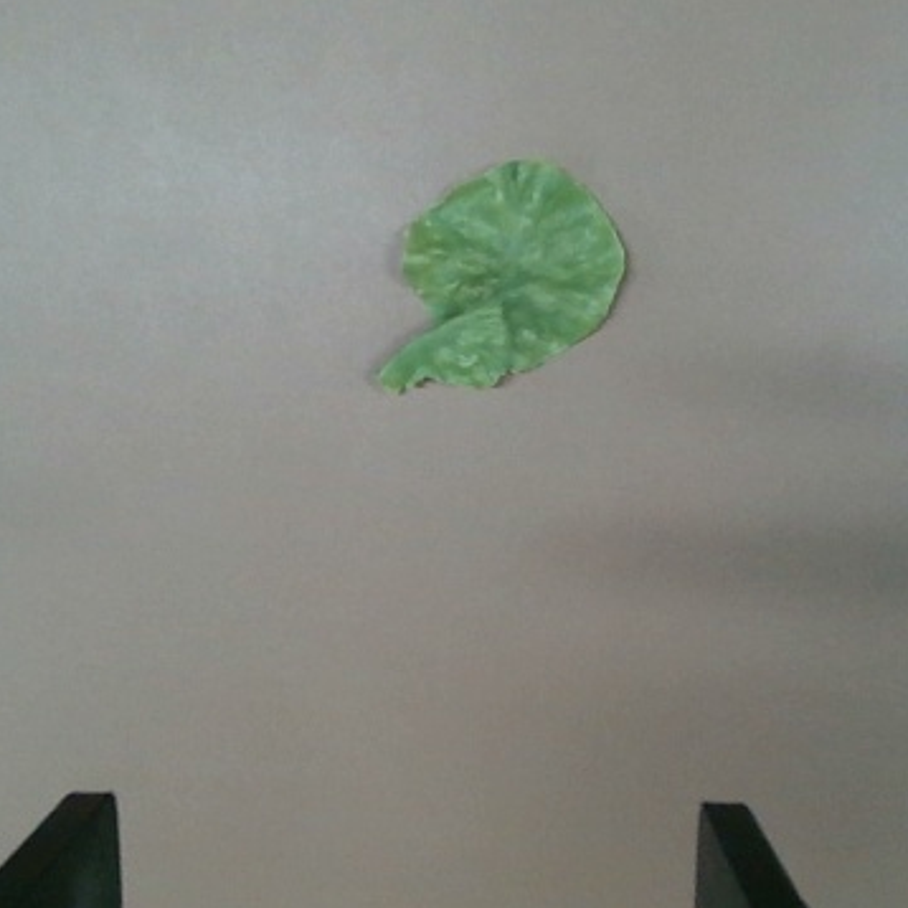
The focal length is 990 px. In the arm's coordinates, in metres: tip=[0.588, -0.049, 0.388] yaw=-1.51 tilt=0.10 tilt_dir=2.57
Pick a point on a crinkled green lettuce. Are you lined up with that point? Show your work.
Crinkled green lettuce: at (511, 262)
Where the gripper would land: (495, 471)
Offset right in the image ≈ 0.010 m
Offset up in the image ≈ 0.114 m
Image right, in the arm's axes = (cos(yaw), sin(yaw)) = (cos(-1.51), sin(-1.51)) = (0.061, -0.998)
Image up, in the arm's axes = (-sin(yaw), cos(yaw)) = (0.998, 0.061)
Move = offset right × image right + offset up × image up = 0.010 × (0.061, -0.998) + 0.114 × (0.998, 0.061) = (0.114, -0.003) m
Target = tip + move = (0.588, -0.049) + (0.114, -0.003) = (0.702, -0.052) m
Distance to move = √(0.114² + (-0.003)²) = 0.114 m
Lined up (within 0.02 m)? 0.114 ≥ 0.02, so no
